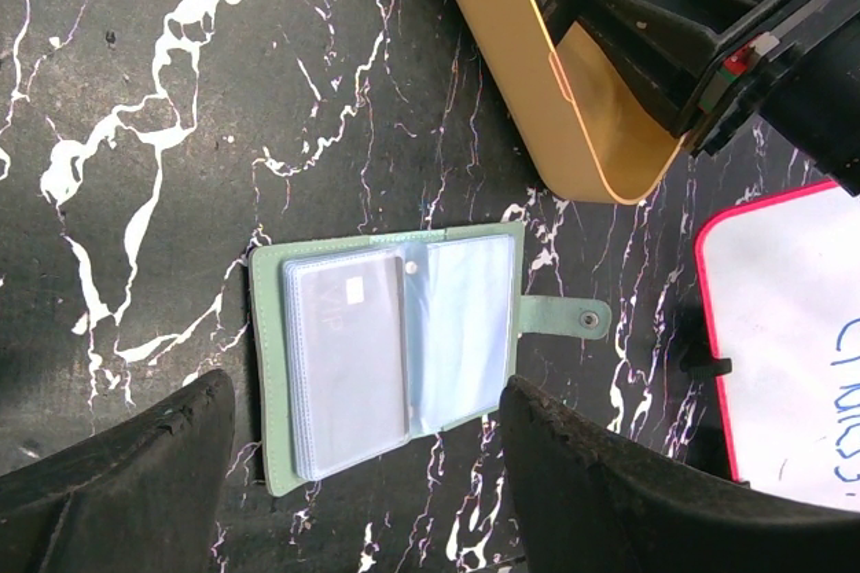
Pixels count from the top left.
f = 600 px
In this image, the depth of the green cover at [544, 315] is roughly 0.330 metres.
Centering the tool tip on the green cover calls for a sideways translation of 0.097 metres to the right.
